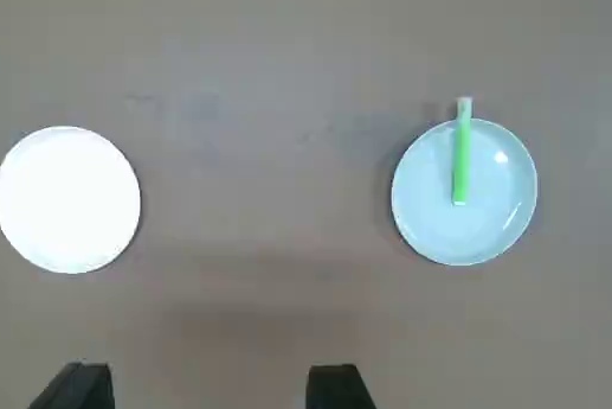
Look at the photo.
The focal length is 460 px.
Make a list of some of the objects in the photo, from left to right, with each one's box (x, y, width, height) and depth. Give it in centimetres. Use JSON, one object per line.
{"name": "light blue plate", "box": [392, 119, 145, 147], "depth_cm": 58.6}
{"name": "green marker", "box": [452, 97, 20, 108], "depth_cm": 56.1}

